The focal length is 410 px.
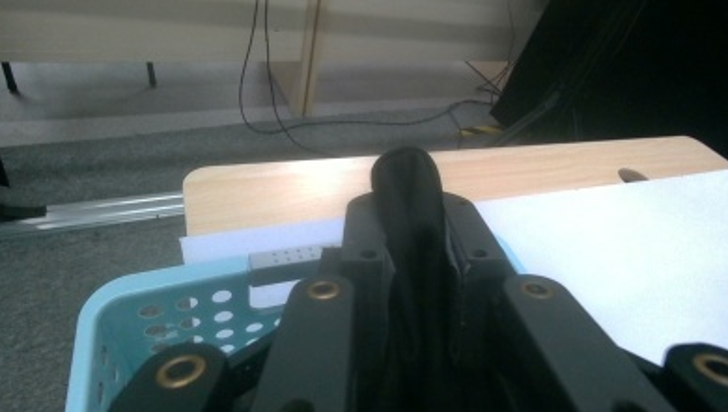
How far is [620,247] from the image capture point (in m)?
0.39

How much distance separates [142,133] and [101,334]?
1327mm

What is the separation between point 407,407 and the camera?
0.252ft

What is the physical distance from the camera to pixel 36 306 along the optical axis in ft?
2.85

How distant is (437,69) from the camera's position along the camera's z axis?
83.80 inches

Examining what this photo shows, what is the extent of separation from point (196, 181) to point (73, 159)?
107.0 centimetres

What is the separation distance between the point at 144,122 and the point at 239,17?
483 mm

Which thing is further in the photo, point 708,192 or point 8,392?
point 8,392

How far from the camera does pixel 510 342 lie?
6.6 cm

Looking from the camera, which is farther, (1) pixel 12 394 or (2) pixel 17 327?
(2) pixel 17 327

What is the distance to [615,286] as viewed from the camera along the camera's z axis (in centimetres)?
35.1

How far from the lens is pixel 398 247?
8.8 cm

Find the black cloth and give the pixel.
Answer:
(411, 220)

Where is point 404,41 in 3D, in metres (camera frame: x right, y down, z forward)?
(0.151, -0.618, 1.513)

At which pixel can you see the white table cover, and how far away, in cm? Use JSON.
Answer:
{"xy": [644, 248], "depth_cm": 39.7}

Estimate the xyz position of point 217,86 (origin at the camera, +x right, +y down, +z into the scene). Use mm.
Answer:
(-569, -465, 1570)

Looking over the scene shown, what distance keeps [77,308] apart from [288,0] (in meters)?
1.00

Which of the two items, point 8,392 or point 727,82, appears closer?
point 8,392

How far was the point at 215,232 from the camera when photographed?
1.075 ft
